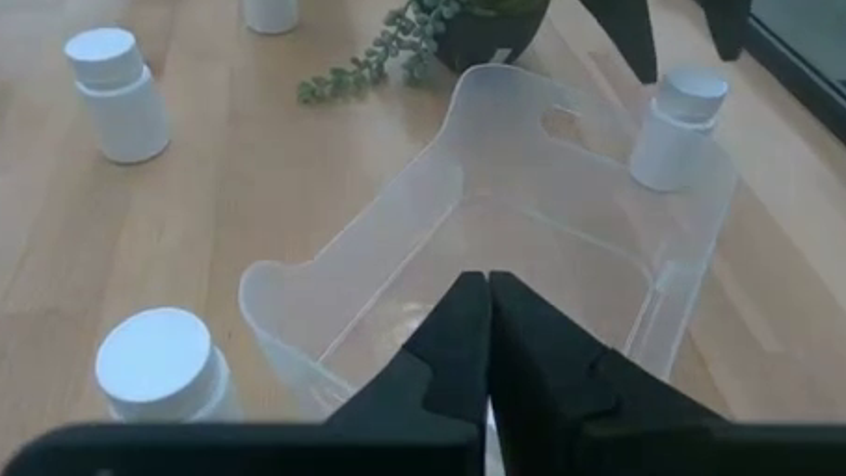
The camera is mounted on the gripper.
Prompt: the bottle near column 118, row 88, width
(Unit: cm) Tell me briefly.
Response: The bottle near column 118, row 88 measures 3.6 centimeters across.

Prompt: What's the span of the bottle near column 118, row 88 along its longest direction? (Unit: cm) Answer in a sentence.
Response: In the real world, the longest dimension of the bottle near column 118, row 88 is about 7.6 centimeters.

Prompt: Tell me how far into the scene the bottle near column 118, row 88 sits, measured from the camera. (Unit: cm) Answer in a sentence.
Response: The bottle near column 118, row 88 is at a depth of 33.1 centimeters.

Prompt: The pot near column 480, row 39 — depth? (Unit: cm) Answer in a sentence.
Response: In camera coordinates, the pot near column 480, row 39 has a depth of 42.3 centimeters.

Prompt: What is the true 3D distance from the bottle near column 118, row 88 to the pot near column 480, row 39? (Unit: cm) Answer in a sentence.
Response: The segment joining the bottle near column 118, row 88 and the pot near column 480, row 39 has a length of 23.2 centimeters.

